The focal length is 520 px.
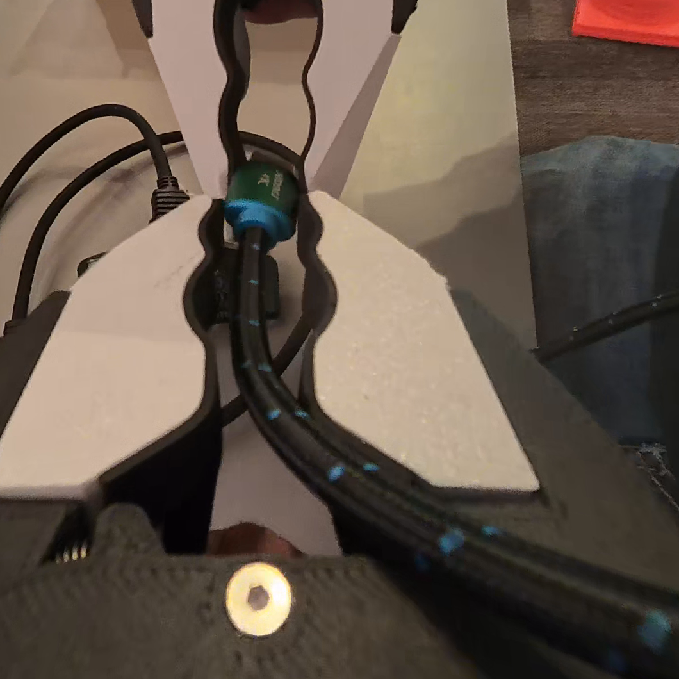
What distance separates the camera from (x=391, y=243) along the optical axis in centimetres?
10.7

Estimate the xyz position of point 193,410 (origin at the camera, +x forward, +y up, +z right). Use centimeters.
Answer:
(7.2, -0.9, -2.1)

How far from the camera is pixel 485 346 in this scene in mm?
88

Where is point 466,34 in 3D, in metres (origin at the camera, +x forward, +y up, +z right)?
(0.350, 0.219, 0.090)

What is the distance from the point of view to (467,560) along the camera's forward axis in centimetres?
5.9

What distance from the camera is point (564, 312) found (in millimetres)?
309

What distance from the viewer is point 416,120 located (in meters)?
0.32

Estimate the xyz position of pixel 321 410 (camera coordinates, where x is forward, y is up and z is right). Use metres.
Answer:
(0.075, -0.009, -0.003)

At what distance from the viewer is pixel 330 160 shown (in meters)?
0.14

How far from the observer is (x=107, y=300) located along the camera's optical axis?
0.283 feet

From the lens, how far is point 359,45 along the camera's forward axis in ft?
0.41

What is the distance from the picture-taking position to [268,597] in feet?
0.18
